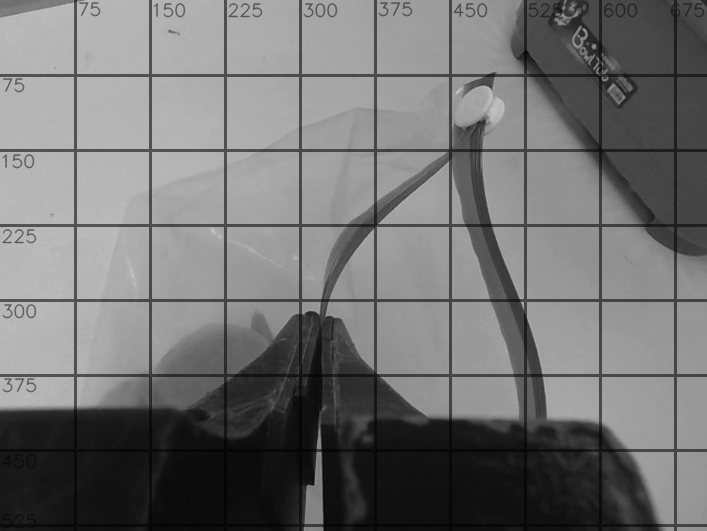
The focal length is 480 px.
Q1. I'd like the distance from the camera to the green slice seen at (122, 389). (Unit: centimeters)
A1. about 32.1 cm

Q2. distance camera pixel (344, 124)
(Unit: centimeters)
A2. about 45.8 cm

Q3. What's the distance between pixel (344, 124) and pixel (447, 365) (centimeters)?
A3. about 24.2 cm

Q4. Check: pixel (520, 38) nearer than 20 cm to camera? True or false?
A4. false

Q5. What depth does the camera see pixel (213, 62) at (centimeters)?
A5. about 45.9 cm

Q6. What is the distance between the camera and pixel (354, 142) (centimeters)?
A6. about 45.4 cm

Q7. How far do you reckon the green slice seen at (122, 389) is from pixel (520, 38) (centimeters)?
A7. about 52.3 cm

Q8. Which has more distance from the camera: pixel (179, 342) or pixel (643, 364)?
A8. pixel (643, 364)

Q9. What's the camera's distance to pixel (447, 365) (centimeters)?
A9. about 37.5 cm

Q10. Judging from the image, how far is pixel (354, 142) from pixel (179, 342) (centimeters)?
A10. about 23.9 cm

